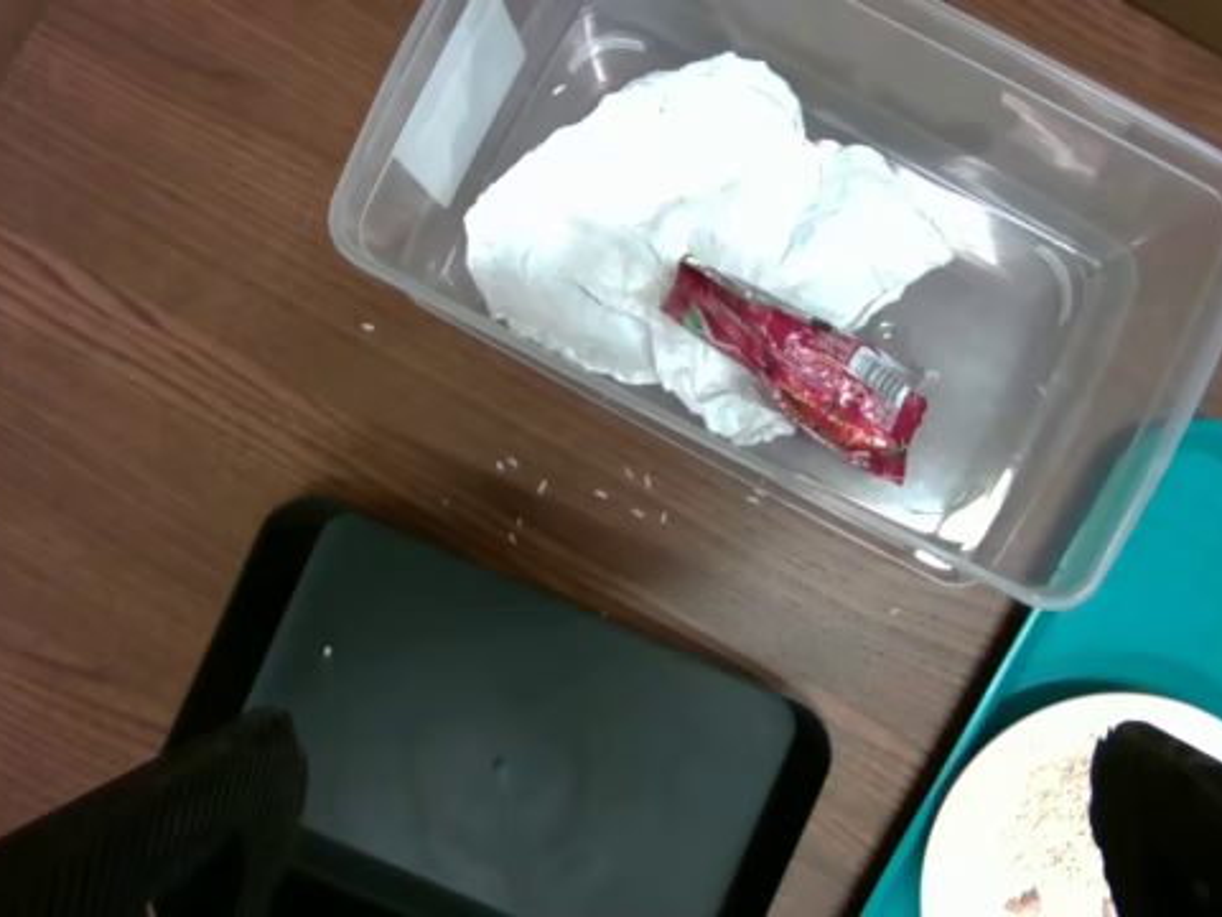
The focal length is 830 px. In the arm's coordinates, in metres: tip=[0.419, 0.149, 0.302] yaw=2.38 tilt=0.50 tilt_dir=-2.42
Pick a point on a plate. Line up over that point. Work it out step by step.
Plate: at (1060, 724)
Spot straight below the gripper: (674, 559)
Offset right in the image ≈ 0.185 m
Offset up in the image ≈ -0.077 m
Image right, in the arm's axes = (cos(yaw), sin(yaw)) = (cos(2.38), sin(2.38)) = (-0.724, 0.690)
Image up, in the arm's axes = (-sin(yaw), cos(yaw)) = (-0.690, -0.724)
Move = offset right × image right + offset up × image up = 0.185 × (-0.724, 0.690) + (-0.077) × (-0.690, -0.724) = (-0.081, 0.183) m
New position = tip + move = (0.419, 0.149) + (-0.081, 0.183) = (0.338, 0.332) m
Length of the move = √((-0.081)² + 0.183²) = 0.200 m
Lined up to begin with (within 0.02 m)? 0.200 ≥ 0.02, so no
